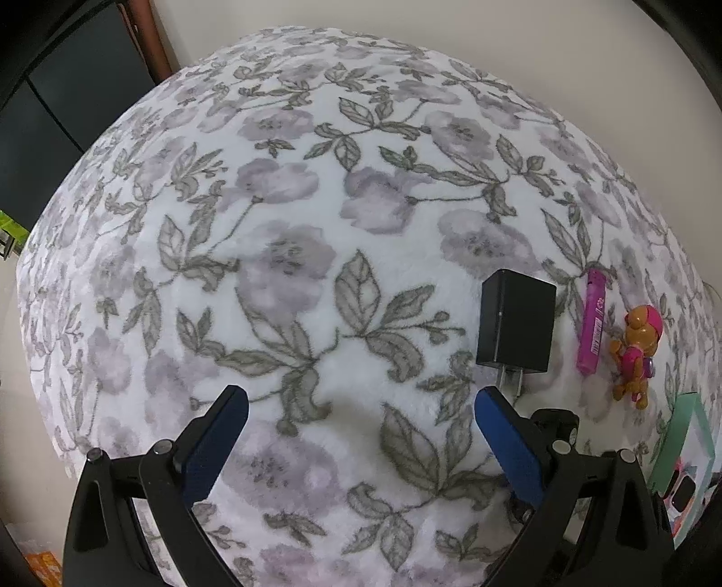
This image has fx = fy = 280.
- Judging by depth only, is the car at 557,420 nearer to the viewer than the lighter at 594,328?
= Yes.
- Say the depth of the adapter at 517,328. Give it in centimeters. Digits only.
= 12.9
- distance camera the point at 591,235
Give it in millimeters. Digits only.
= 175
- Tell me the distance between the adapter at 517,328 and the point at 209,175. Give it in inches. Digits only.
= 9.9
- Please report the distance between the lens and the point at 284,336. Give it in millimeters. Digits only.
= 154
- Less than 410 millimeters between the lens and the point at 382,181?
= Yes.
